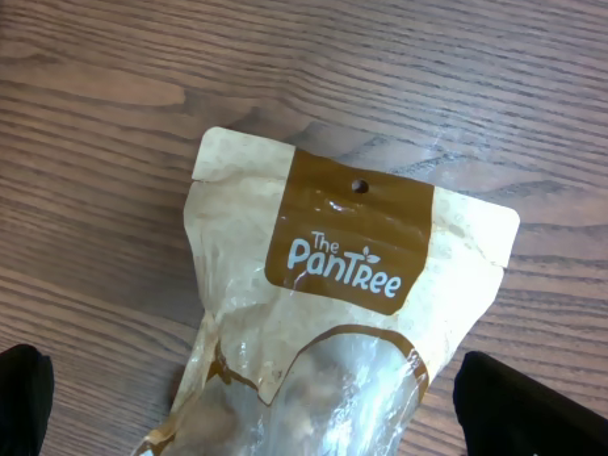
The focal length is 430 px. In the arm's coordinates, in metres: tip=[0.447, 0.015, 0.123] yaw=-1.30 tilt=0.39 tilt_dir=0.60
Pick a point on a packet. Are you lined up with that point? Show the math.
Packet: pixel (353, 256)
Where the gripper would land: (274, 281)
Offset right in the image ≈ 0.034 m
Offset up in the image ≈ 0.010 m
Image right, in the arm's axes = (cos(yaw), sin(yaw)) = (cos(-1.30), sin(-1.30)) = (0.267, -0.964)
Image up, in the arm's axes = (-sin(yaw), cos(yaw)) = (0.964, 0.267)
Move = offset right × image right + offset up × image up = 0.034 × (0.267, -0.964) + 0.010 × (0.964, 0.267) = (0.019, -0.030) m
Goal = tip + move = (0.447, 0.015) + (0.019, -0.030) = (0.466, -0.015) m
Length of the move = √(0.019² + (-0.030)²) = 0.036 m
Lined up (within 0.02 m)? 0.036 ≥ 0.02, so no
